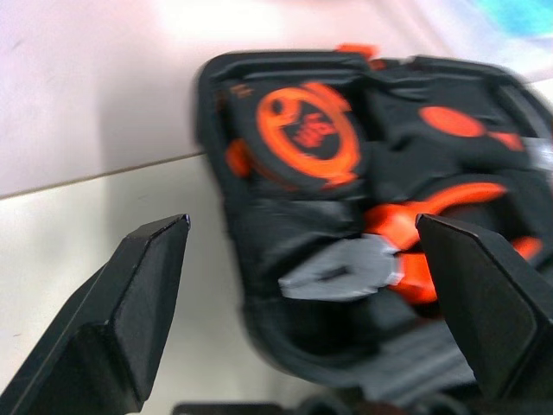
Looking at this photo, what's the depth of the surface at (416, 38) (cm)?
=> approx. 27.5cm
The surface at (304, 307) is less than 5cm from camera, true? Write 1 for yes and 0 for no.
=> 0
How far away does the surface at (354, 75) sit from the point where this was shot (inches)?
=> approx. 6.7in
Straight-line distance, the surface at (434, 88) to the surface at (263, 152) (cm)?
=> approx. 11.6cm
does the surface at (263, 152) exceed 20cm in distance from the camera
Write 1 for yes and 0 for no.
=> 0
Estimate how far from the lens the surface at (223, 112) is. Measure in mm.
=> approx. 139mm
